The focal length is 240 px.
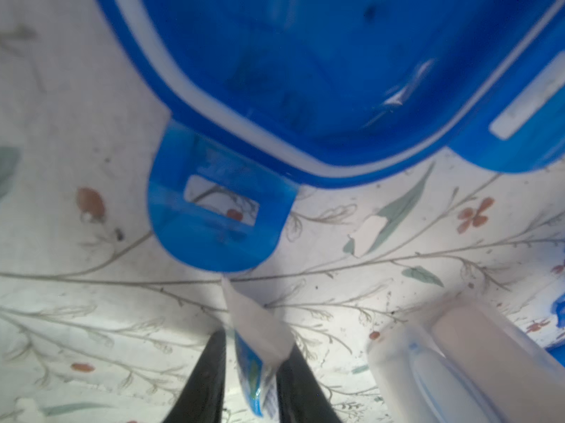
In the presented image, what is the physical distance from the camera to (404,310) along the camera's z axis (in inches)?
4.04

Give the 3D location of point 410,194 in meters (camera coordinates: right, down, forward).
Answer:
(0.036, -0.005, 0.073)

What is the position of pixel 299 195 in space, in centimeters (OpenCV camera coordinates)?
(0.4, -0.4, 6.1)

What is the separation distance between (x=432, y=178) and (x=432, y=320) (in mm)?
71

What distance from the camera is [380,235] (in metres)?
0.077

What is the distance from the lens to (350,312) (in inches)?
3.67

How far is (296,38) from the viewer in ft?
0.150

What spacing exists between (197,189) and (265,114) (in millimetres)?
22

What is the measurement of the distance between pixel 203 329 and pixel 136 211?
0.151 feet

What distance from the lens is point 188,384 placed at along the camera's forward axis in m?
0.065

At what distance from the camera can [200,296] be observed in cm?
6.9

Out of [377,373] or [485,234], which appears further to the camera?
[377,373]

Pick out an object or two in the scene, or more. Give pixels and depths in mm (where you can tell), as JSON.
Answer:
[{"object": "toothpaste tube", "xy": [252, 324]}, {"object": "loose lid", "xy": [319, 73], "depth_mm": 50}]

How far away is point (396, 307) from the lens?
100 millimetres

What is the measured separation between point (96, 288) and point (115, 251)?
0.014 m

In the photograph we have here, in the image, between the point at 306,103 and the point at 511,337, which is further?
the point at 511,337

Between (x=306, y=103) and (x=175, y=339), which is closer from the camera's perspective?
(x=306, y=103)

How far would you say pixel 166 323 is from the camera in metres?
0.073
